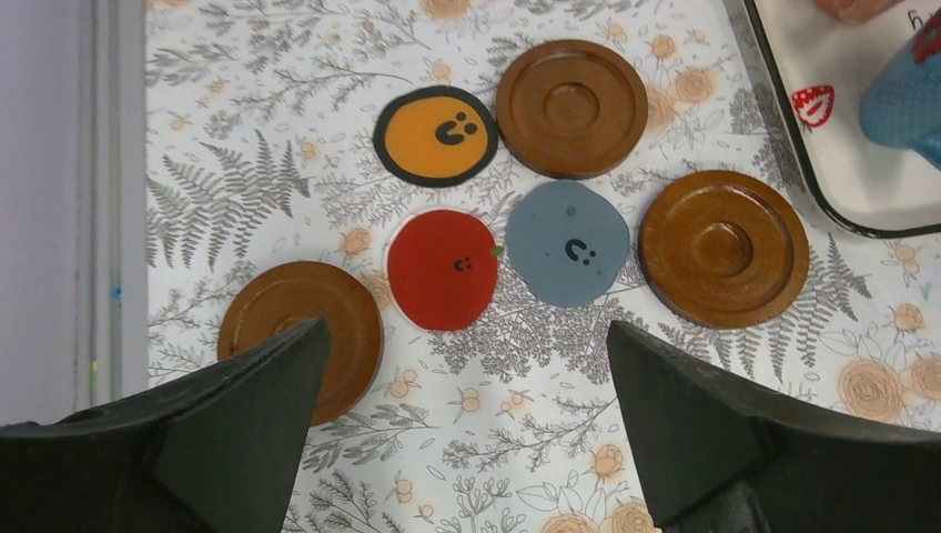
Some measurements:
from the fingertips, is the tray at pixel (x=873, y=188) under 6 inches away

no

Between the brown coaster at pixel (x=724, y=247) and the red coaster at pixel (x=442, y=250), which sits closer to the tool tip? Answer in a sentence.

Of the brown coaster at pixel (x=724, y=247) and the red coaster at pixel (x=442, y=250), the fingers are closer to the red coaster.

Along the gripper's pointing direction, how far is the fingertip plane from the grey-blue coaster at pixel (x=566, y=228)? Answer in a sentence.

Moving straight along its axis, the tool tip reaches the level of the grey-blue coaster at pixel (x=566, y=228) after 6 inches.

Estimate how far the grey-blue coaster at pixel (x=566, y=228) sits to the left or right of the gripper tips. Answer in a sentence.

The TCP must translate sideways to align with the grey-blue coaster at pixel (x=566, y=228), by 3 inches right.

